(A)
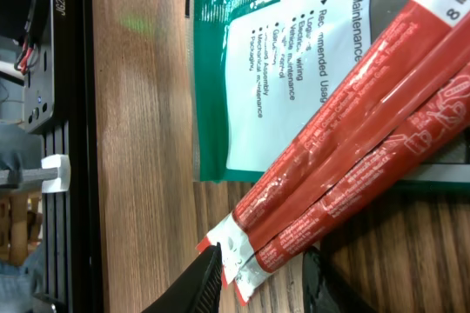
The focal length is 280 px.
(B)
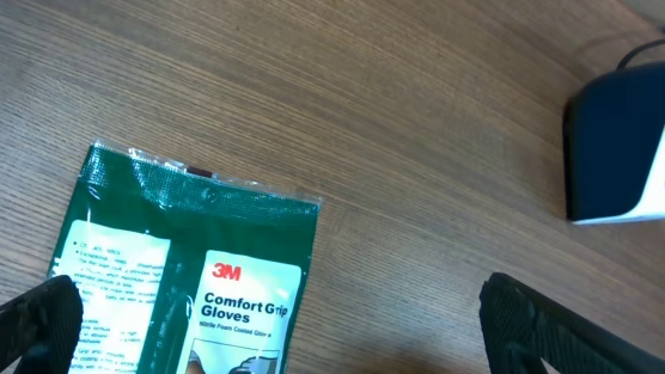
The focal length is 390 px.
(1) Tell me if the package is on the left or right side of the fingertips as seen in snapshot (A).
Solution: right
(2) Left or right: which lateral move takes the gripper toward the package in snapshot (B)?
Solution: left
